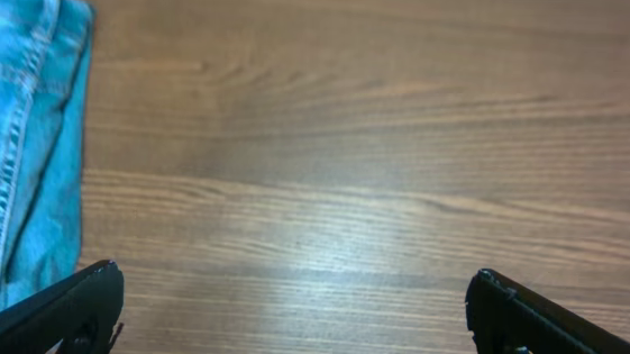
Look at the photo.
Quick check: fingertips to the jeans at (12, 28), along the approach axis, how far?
The jeans at (12, 28) is 242 mm ahead.

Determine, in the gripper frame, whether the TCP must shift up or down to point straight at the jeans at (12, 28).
The gripper should go up.

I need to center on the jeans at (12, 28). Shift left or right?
My answer: left.

